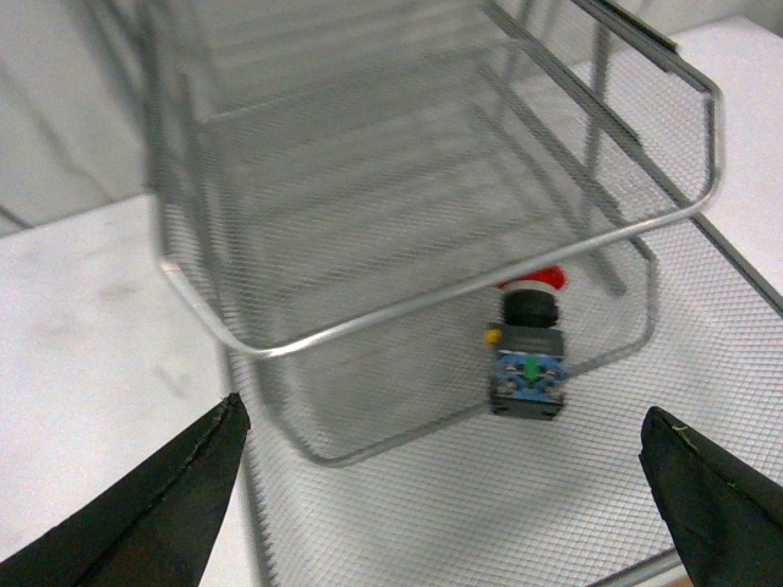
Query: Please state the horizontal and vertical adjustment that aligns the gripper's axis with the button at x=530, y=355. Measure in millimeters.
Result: right 69 mm, down 93 mm
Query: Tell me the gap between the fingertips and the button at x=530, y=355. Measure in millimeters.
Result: roughly 184 mm
